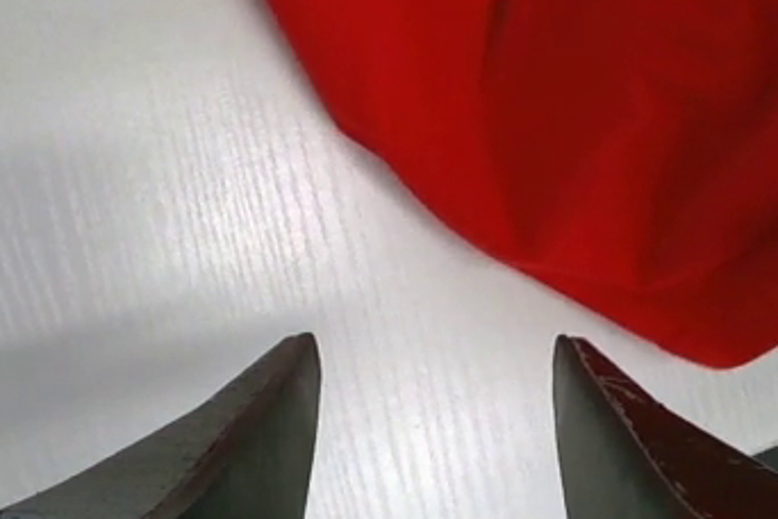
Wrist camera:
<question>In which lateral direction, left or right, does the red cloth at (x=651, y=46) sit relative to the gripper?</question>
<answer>Should be right.</answer>
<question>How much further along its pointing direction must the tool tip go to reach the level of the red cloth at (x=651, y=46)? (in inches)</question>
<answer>Still 3.9 in.</answer>
